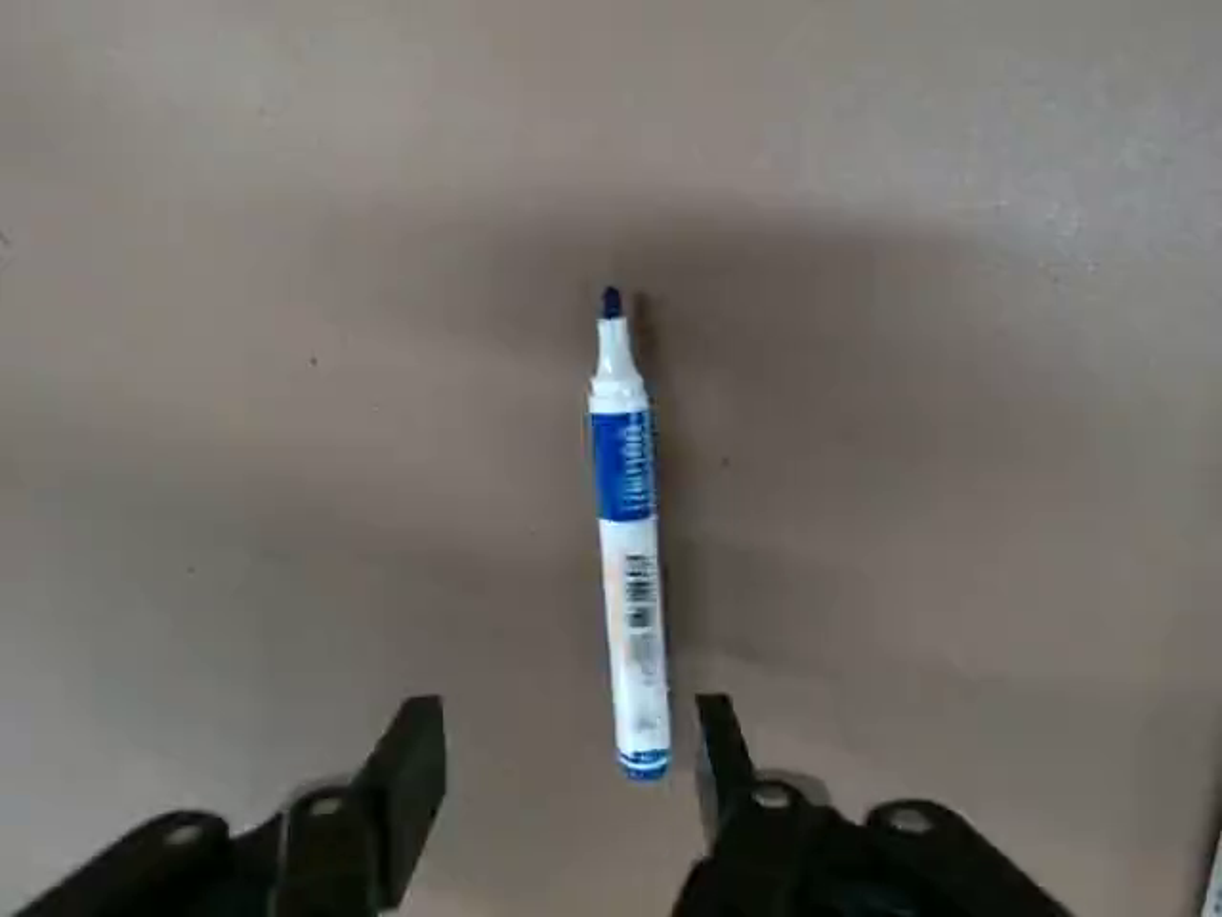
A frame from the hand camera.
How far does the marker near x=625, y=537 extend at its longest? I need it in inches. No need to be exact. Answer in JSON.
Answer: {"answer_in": 5}
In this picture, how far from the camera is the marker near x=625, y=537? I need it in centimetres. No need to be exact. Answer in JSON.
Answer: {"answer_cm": 19}
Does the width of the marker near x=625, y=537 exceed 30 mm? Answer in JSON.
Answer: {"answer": false}
